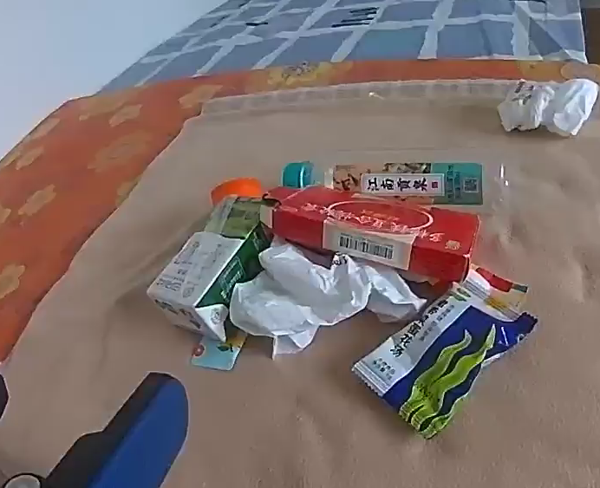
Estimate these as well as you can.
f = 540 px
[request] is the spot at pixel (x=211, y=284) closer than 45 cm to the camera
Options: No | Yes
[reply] Yes
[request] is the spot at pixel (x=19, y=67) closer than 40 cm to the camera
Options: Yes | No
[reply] No
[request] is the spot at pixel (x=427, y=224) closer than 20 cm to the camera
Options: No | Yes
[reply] No
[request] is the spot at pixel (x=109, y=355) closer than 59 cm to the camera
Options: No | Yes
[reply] Yes
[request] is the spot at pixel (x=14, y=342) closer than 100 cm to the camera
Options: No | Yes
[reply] Yes
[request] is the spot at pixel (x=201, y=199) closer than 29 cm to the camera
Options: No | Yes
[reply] No
